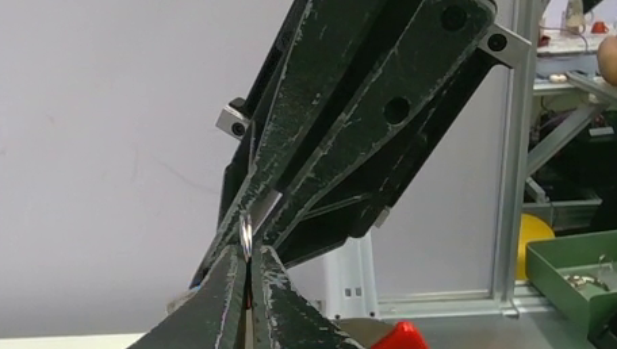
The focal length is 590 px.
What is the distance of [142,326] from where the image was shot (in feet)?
3.038

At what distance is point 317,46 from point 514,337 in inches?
30.02

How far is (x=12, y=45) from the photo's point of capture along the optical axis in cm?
75.4

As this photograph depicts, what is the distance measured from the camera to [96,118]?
0.799 metres

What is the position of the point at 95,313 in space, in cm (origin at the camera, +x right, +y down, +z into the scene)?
(-34.3, 22.2, 91.2)

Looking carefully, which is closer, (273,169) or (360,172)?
(273,169)

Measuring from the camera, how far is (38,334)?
92.2 cm

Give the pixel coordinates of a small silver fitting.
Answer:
[233,118]

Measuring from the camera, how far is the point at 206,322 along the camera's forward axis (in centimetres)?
9.1

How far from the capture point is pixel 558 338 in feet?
2.707

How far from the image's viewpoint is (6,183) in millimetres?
827

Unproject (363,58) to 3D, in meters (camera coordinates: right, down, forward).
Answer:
(0.016, -0.036, 0.184)

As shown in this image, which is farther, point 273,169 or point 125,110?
point 125,110

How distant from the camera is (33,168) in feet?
2.693

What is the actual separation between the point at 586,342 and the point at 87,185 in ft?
2.383

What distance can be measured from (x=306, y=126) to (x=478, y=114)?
0.686 m

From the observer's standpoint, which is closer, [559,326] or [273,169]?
[273,169]

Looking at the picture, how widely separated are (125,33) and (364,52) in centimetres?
64.7
